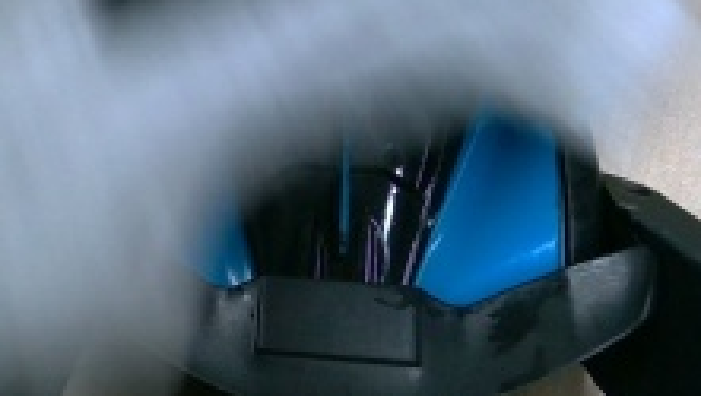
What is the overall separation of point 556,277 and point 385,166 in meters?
0.021

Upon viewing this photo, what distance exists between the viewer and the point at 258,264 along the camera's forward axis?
7.2cm

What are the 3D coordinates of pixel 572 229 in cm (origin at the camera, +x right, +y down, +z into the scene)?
(2.3, 0.3, 7.7)

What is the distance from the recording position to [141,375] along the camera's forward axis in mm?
102

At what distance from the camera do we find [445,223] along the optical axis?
76mm

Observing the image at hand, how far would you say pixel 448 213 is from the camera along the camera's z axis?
77 millimetres

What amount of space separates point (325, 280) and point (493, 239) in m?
0.019

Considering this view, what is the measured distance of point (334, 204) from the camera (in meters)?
0.076

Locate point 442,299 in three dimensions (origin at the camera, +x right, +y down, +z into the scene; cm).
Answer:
(0.9, 1.0, 7.1)

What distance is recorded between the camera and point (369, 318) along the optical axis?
0.067 m

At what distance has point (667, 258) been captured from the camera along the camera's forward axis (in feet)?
0.246

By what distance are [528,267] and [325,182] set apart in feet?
0.075

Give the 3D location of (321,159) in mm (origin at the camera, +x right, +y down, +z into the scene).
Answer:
(-3, -4, 77)

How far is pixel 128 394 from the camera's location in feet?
0.330

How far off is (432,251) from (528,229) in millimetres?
10

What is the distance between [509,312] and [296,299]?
21mm

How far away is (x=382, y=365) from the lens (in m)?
0.066
